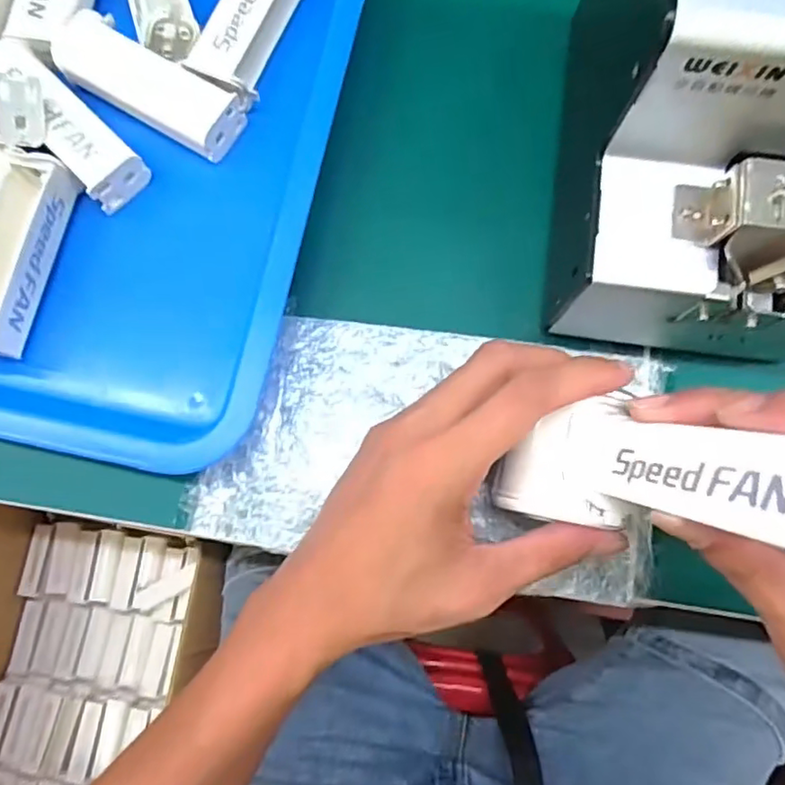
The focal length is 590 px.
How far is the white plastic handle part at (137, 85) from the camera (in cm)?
32.5
